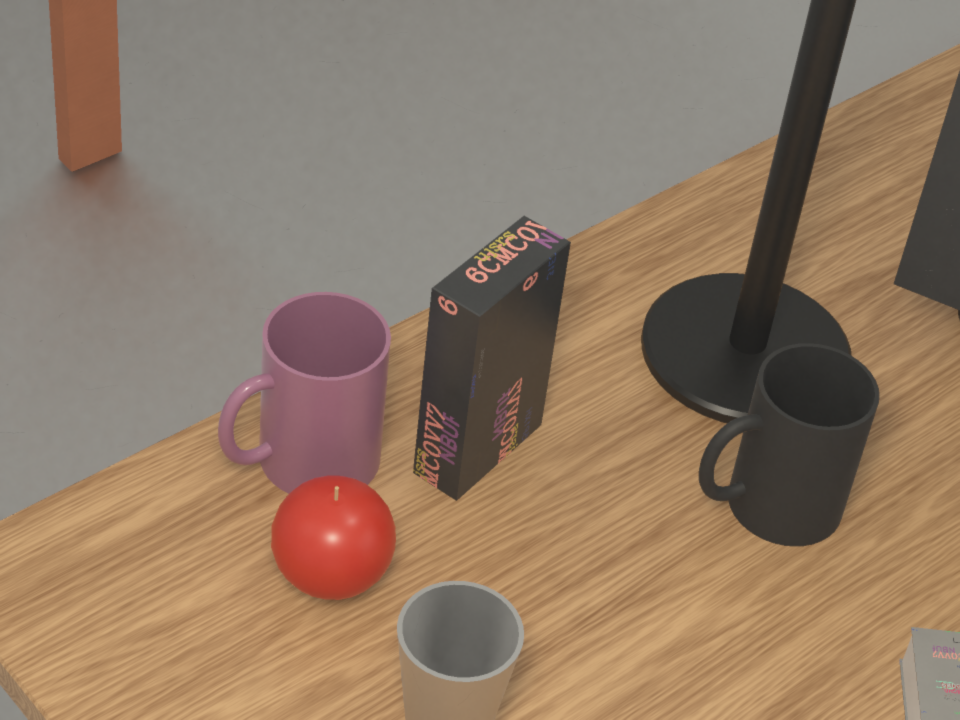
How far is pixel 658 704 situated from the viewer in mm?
1289

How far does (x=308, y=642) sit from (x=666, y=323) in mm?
382

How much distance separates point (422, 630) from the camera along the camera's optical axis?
123.7 cm

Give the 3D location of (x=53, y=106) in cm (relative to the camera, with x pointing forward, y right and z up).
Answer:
(297.4, -60.4, 35.9)

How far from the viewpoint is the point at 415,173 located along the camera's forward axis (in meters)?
2.942

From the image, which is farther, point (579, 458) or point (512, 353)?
point (579, 458)

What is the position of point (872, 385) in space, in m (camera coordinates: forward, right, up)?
(1.348, 0.252, -0.016)

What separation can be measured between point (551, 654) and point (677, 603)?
9.5 centimetres

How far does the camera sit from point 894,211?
1654mm

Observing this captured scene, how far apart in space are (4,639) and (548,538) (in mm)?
353

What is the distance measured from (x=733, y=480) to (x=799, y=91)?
262mm

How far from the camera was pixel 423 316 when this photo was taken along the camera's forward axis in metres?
1.518

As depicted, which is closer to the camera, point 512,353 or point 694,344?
point 512,353

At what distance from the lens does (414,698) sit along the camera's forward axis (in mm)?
1212

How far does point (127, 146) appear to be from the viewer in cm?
292.6

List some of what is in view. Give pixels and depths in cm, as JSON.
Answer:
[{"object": "mug", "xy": [315, 407], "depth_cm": 132.1}]

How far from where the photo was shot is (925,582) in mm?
1380

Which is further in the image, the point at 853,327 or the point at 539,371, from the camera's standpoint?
the point at 853,327
